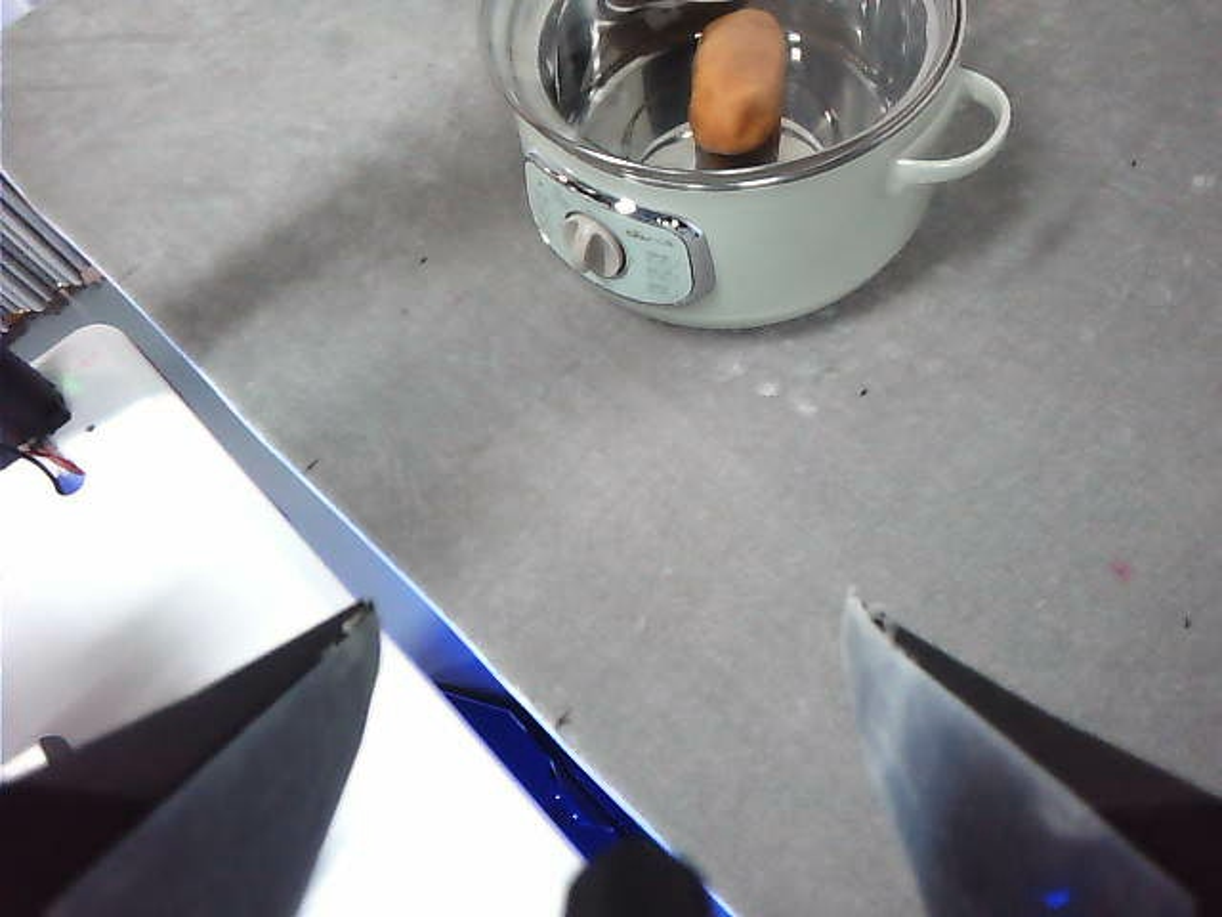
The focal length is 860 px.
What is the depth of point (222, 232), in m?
0.60
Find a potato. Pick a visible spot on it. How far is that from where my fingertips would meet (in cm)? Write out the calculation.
Where the fingertips would meet: at (625, 621), depth: about 13.4 cm
Potato: at (739, 79), depth: about 47.3 cm
Ahead = object depth - fingertip depth = 47.3 - 13.4 = 33.9 cm
Right of the fingertips: about 6.2 cm
Down from the fingertips: about -23.2 cm
Total distance = sqrt(ahead^2 + right^2 + down^2) = sqrt(33.9^2 + 6.2^2 + (-23.2)^2) = 41.5 cm
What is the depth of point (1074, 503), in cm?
45.1
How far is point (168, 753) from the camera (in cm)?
8.2
